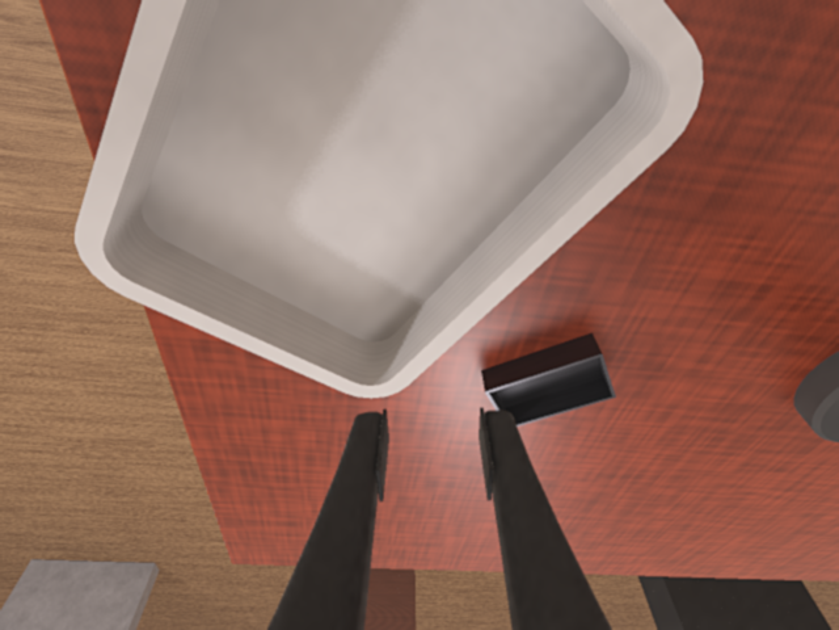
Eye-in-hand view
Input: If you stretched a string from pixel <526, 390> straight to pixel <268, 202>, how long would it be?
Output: Approximately 18 cm.
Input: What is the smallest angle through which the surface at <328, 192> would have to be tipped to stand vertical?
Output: Approximately 90 deg.
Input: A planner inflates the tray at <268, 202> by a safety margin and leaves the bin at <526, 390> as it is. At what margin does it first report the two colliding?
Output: Approximately 5 cm.
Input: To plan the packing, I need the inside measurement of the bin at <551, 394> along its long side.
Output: Approximately 6 cm.
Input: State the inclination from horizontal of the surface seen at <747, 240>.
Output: Approximately 0 deg.
